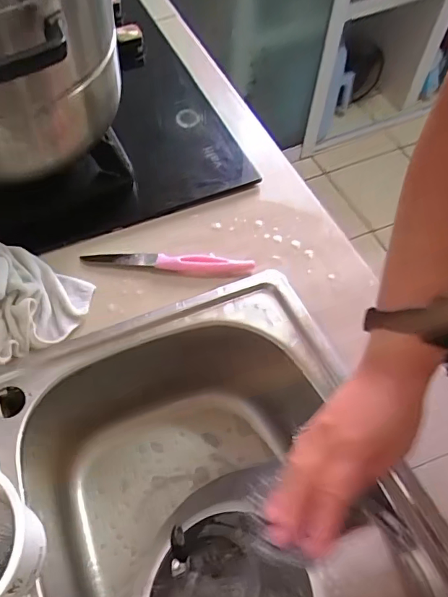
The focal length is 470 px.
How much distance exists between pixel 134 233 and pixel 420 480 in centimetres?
40.4

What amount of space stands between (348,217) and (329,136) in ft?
1.452

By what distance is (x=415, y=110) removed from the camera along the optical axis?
216.7cm

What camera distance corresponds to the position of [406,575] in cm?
36.4

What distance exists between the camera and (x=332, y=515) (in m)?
0.331

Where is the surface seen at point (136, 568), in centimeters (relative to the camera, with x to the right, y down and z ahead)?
(-9.9, 31.0, 48.6)

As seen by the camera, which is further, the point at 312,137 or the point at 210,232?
the point at 312,137

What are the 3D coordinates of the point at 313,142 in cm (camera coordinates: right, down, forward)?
(32.8, -57.9, 197.6)

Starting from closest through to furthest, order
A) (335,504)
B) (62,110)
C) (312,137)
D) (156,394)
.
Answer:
(335,504), (62,110), (156,394), (312,137)

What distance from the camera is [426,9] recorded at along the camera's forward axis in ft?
6.538

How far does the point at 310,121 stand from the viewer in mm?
1916

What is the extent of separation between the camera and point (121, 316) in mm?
504

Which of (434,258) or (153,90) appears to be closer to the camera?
(434,258)

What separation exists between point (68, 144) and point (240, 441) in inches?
16.01

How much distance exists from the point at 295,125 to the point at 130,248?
147.3 cm

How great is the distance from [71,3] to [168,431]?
45.8cm

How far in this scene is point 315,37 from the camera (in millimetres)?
1669

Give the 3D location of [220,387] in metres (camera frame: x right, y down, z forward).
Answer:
(-0.006, 0.114, 0.582)

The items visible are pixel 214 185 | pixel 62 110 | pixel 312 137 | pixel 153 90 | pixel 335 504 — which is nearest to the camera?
pixel 335 504

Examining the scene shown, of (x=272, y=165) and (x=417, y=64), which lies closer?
(x=272, y=165)

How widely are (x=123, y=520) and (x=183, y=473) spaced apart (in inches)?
3.68

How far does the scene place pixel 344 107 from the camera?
2.096 m

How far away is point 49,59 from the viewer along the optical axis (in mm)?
384
